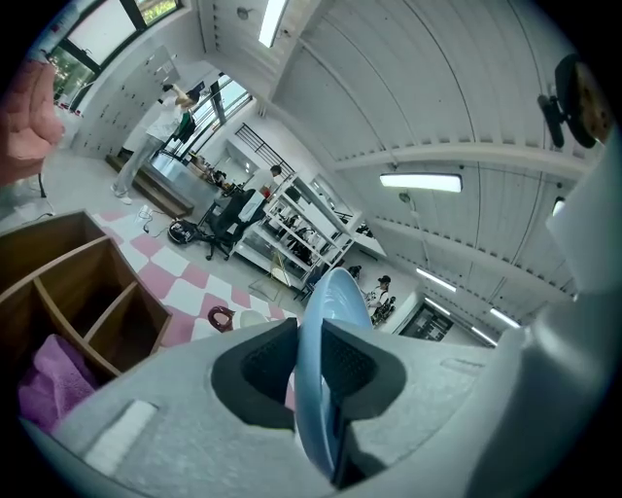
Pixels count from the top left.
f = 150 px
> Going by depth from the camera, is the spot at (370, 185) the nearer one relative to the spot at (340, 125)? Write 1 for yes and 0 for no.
0
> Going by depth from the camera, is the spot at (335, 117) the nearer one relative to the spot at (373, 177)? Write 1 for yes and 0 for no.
1
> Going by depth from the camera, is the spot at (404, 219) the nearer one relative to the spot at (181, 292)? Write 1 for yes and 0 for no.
0
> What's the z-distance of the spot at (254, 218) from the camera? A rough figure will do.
That's 184 cm.
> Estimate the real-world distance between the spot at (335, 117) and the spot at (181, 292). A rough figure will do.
approx 289 cm
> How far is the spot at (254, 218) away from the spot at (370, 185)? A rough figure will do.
I get 250 cm.
